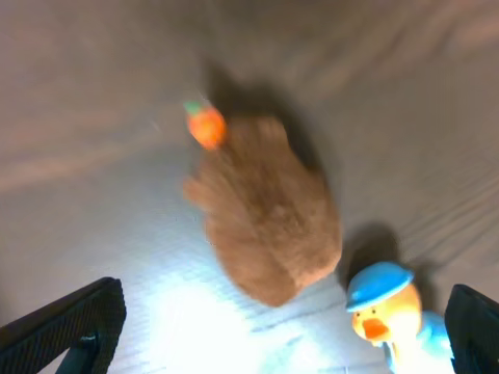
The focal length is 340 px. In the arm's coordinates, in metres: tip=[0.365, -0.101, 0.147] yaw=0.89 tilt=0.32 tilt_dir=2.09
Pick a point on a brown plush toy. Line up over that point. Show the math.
Brown plush toy: pixel (263, 197)
Going straight down, the gripper lands at: (261, 234)
Offset right in the image ≈ 0.001 m
Offset up in the image ≈ 0.019 m
Image right, in the arm's axes = (cos(yaw), sin(yaw)) = (cos(0.89), sin(0.89)) = (0.629, 0.777)
Image up, in the arm's axes = (-sin(yaw), cos(yaw)) = (-0.777, 0.629)
Move = offset right * image right + offset up * image up = 0.001 * (0.629, 0.777) + 0.019 * (-0.777, 0.629) = (-0.014, 0.013) m
New position = tip + move = (0.365, -0.101) + (-0.014, 0.013) = (0.351, -0.088) m
Distance to move = sqrt((-0.014)^2 + 0.013^2) = 0.019 m
Lined up before moving (within 0.02 m)? 0.019 < 0.02, so yes
